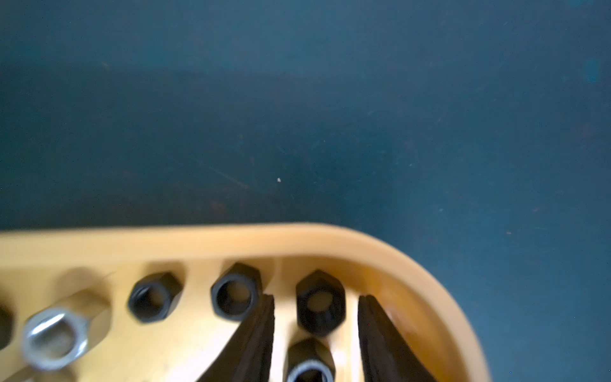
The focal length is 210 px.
**Do I correct left or right to get aligned with the small black nut @ (236, 291)?**
left

**Please find the distance between the larger silver nut @ (64, 330) and the gripper's fingertips. In centimetres, please. Digits only.**
10.3

**In the tool frame, what's the up-or-down component of the offset to the small black nut @ (236, 291) from the tool axis (centimetres)? Digits only. Count down as positive.**
-0.2

